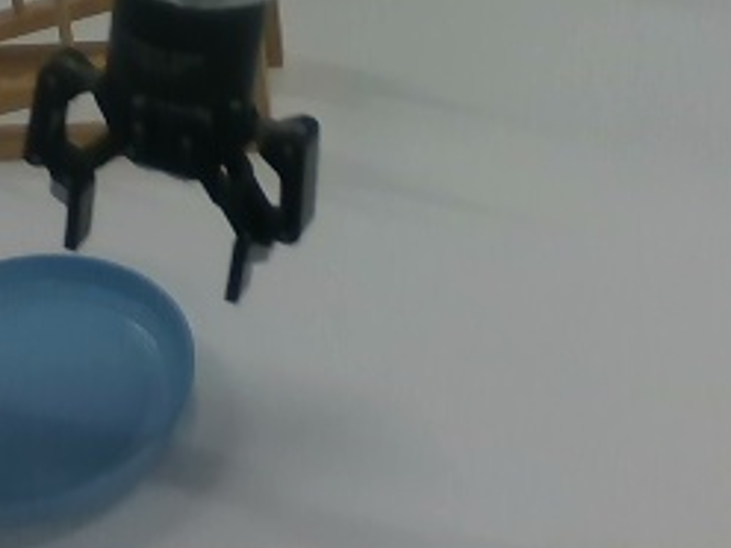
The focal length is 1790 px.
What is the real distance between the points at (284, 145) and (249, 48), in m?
0.051
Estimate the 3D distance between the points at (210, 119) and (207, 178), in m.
0.030
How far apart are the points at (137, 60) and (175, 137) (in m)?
0.050
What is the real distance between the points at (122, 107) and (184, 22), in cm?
7.9
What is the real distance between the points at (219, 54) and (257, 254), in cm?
11.7
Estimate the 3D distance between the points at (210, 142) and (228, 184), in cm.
2.2
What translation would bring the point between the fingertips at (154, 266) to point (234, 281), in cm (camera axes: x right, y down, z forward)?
3.9, 0.3, -3.0
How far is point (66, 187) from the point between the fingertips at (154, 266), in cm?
6.3
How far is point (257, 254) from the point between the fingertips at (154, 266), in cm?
6.3
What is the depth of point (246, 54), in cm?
83.7
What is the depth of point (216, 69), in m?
0.830
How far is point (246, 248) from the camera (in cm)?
88.6
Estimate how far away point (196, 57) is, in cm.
82.5
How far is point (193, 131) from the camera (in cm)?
86.2
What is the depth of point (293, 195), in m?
0.857
